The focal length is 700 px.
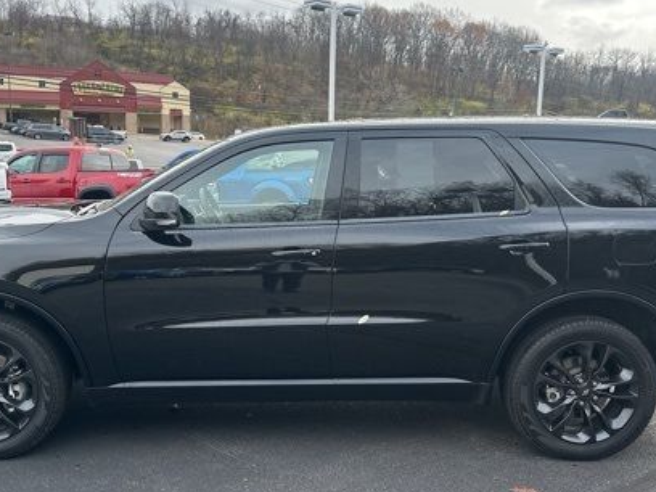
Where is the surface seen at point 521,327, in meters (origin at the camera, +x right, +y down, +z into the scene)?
(1.06, 0.44, 3.82)

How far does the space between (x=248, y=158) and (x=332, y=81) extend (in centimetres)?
2023

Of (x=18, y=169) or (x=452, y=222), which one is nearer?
(x=452, y=222)

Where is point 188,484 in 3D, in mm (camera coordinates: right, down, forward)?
(-710, 1219, 3512)

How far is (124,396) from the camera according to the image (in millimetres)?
3812

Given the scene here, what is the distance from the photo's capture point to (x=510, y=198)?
3869 mm

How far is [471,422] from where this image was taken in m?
4.43

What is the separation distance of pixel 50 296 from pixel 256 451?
4.63 feet

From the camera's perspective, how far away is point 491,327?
380cm

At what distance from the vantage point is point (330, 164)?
12.7 feet

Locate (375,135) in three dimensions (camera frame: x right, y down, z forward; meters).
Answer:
(0.26, -0.61, 3.91)

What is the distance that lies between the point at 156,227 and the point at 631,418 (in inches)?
110

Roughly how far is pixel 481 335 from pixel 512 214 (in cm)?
68

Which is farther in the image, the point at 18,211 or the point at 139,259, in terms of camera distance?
the point at 18,211

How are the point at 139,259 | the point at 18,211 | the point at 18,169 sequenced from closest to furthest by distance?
the point at 139,259 → the point at 18,211 → the point at 18,169

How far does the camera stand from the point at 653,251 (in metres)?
3.81

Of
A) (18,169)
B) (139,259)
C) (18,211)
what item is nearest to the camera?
(139,259)

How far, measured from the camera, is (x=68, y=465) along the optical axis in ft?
12.2

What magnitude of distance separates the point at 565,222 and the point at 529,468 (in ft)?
4.43

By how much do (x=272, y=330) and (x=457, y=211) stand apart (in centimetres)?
120

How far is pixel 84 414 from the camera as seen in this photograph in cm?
446

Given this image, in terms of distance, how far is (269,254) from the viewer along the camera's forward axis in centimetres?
368
